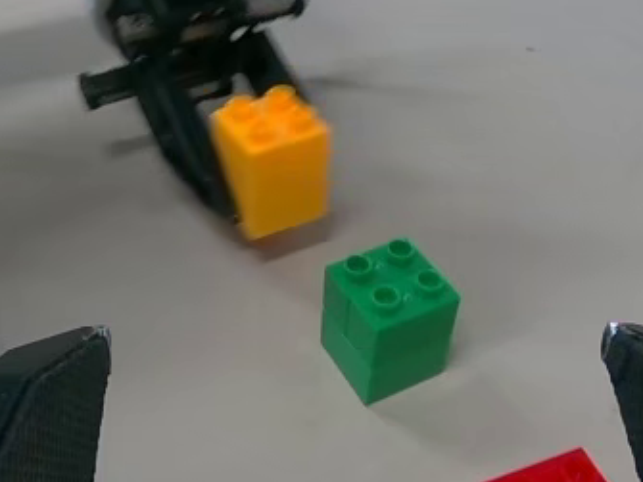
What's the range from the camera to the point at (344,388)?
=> 24.2 cm
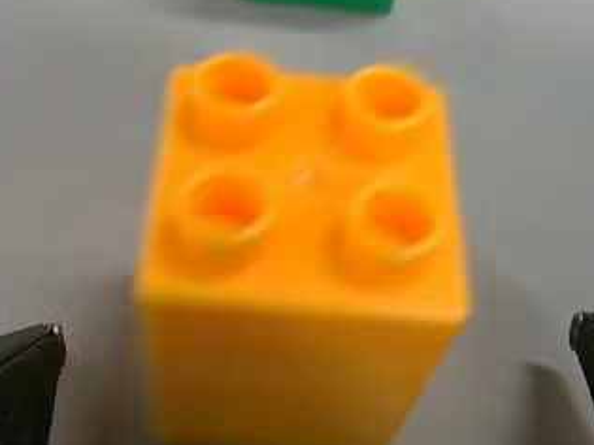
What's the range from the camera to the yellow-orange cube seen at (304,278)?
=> 7.2 cm
